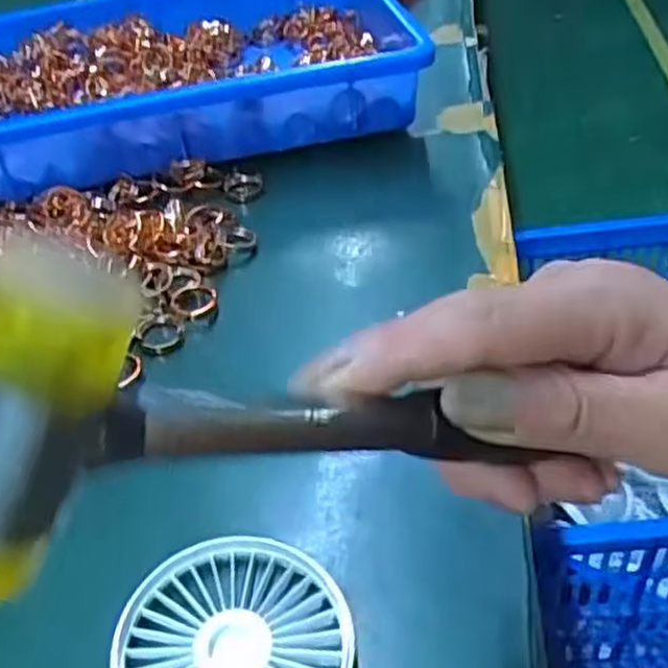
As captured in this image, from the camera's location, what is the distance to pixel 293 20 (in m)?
0.675

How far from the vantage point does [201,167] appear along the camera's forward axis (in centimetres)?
53.8

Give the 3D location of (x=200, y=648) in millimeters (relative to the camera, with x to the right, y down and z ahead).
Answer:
(-50, 119, 296)

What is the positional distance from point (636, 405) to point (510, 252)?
299mm

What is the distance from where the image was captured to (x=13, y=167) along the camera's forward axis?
0.521 meters

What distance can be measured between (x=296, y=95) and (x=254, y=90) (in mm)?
31

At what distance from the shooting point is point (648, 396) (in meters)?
0.193

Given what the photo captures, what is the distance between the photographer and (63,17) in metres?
0.642

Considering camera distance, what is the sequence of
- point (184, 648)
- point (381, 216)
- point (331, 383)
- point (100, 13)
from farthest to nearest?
point (100, 13)
point (381, 216)
point (184, 648)
point (331, 383)

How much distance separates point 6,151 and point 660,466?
1.506 ft

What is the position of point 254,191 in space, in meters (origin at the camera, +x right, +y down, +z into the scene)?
(-0.054, -0.097, 0.535)

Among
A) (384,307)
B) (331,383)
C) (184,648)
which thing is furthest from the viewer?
(384,307)

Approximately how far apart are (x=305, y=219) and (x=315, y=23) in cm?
24.8

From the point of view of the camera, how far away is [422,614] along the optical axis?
312mm

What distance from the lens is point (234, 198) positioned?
532 mm

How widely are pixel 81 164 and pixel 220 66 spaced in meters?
0.182

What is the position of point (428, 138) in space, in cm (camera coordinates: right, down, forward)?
(6.8, -14.1, 57.7)

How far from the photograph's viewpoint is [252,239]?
0.492 meters

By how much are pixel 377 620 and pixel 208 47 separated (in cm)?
50.2

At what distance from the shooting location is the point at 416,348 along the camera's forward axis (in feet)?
0.588

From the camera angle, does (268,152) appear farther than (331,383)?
Yes

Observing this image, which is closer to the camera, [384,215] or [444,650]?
[444,650]

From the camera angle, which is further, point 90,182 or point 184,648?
point 90,182
